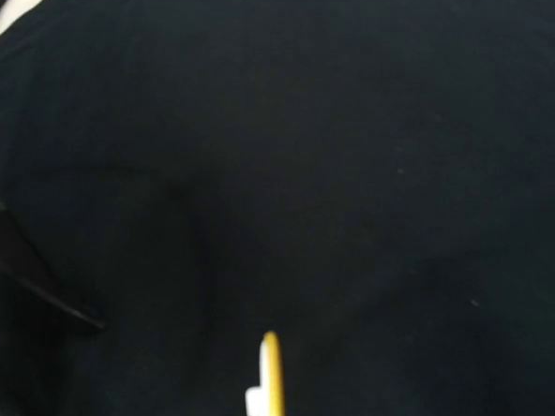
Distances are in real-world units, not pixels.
So how far is point <302, 126> from point <149, 47>? 12.9 cm
Where along the depth axis is point <247, 290>, counting from the camera? 20.4 cm
Point <268, 272> vs point <111, 215>: is the first one farther from the camera? Write 1 for yes and 0 for no. 0
Need depth of point <11, 228> from the camera. 17.1 cm
What's the distance from my viewpoint to point <302, 126>? 23.8 cm
